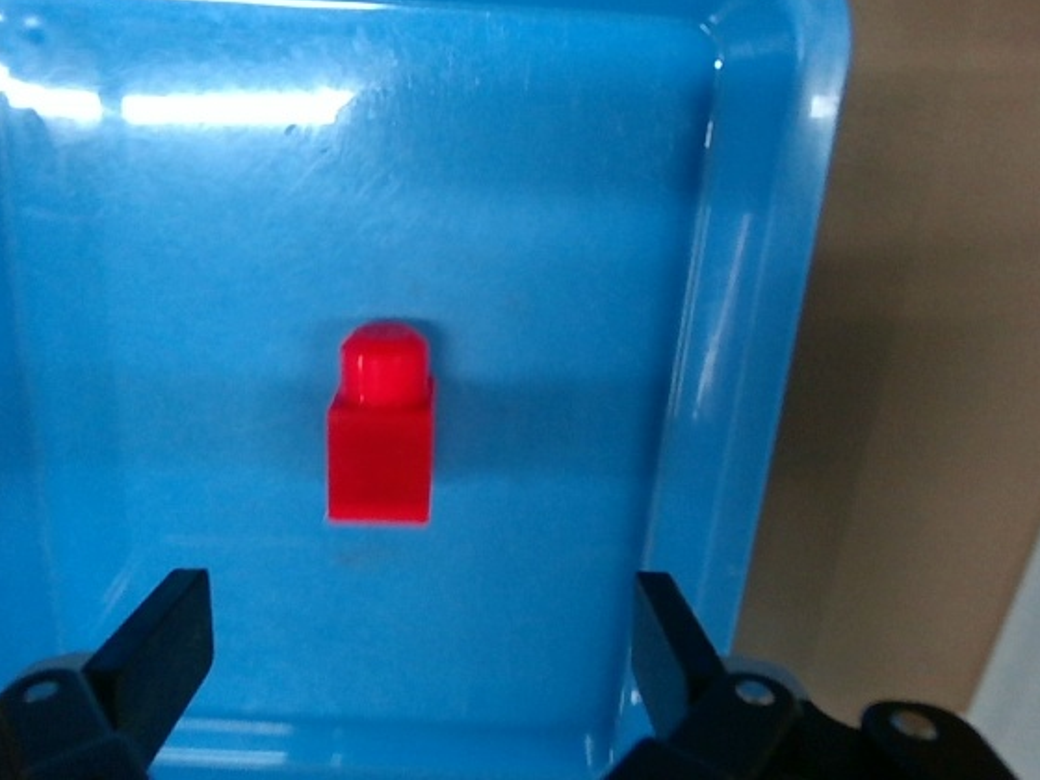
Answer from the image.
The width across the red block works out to 1.2 inches.
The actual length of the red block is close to 2.4 inches.
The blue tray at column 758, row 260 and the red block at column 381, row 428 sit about 4.7 inches from each other.
